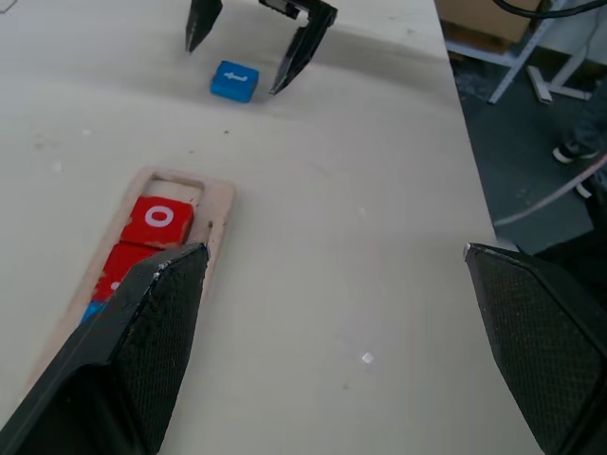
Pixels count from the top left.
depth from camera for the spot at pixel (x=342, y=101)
Around 29.5 cm.
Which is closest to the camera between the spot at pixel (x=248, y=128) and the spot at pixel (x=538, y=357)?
The spot at pixel (x=538, y=357), by the look of it.
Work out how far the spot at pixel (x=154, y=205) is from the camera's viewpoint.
Roughly 21.0 cm.
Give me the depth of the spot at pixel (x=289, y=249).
Close to 21.3 cm.
